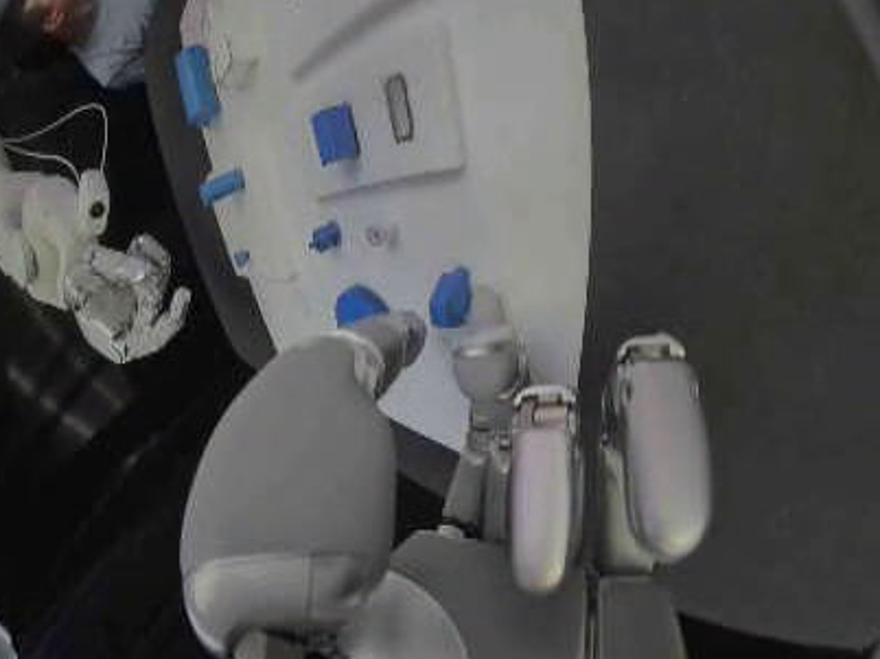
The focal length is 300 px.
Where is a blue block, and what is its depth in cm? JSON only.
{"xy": [336, 128], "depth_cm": 12.4}
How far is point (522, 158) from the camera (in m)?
0.10
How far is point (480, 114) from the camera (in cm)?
10.3
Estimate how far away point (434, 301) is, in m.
0.13
